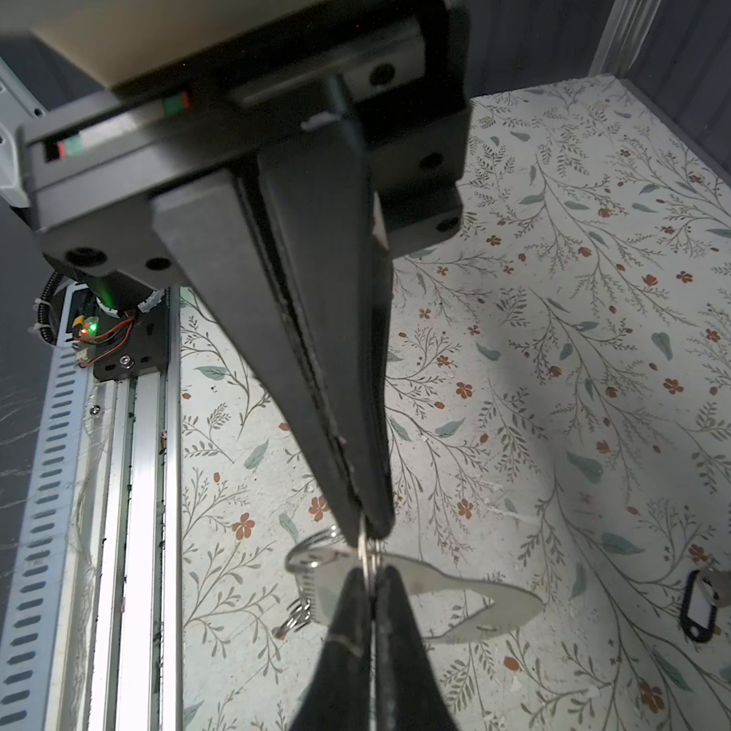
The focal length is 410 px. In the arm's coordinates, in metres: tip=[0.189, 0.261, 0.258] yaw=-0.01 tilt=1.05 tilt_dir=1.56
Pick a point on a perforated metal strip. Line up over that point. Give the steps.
Perforated metal strip: at (20, 686)
Going straight down, the gripper lands at: (373, 625)
Gap right in the image ~ -0.250 m
Gap up in the image ~ -0.032 m
Image right, in the arm's axes = (cos(yaw), sin(yaw)) = (cos(-0.01), sin(-0.01)) = (1.000, -0.010)
Image up, in the arm's axes = (-sin(yaw), cos(yaw)) = (0.010, 1.000)
Move = gap right * image right + gap up * image up = -0.250 * (1.000, -0.010) + (-0.032) * (0.010, 1.000) = (-0.250, -0.030) m
New position = tip + move = (0.189, 0.261) + (-0.250, -0.030) = (-0.061, 0.231) m
Length of the move = sqrt((-0.250)**2 + (-0.030)**2) = 0.252 m
Already lined up (within 0.02 m)? 0.252 >= 0.02, so no
